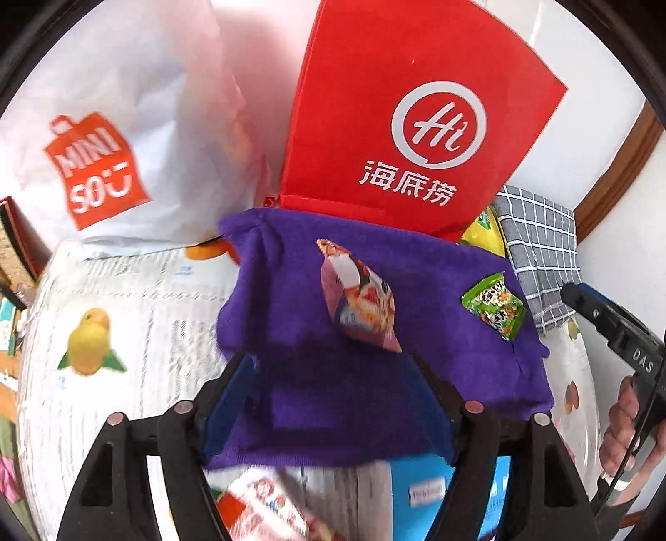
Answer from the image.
point <207, 284> camera depth: 0.206m
3D distance between point <508, 293> and point <481, 155>: 0.154m
more remote of point <429, 137> and point <214, 96>: Point <429, 137>
camera depth of point <250, 282>: 0.185m
